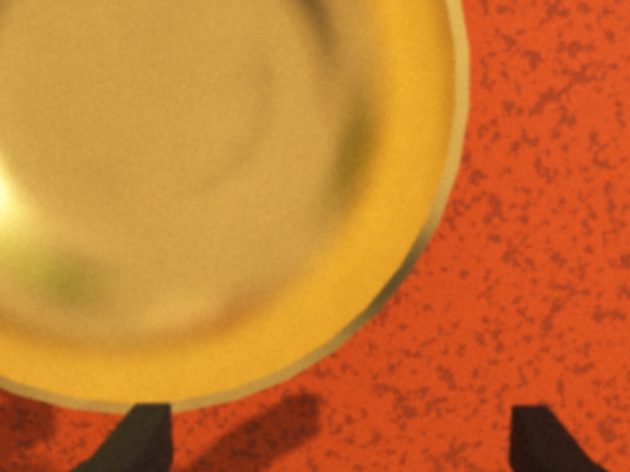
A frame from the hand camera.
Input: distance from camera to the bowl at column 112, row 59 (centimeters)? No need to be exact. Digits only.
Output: 17
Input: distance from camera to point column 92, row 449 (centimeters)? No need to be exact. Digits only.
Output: 20
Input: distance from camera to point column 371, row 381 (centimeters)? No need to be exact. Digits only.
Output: 19
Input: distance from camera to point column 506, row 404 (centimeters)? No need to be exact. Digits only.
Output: 20
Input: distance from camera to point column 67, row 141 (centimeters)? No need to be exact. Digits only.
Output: 17
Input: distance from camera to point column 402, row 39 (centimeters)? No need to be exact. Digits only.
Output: 15
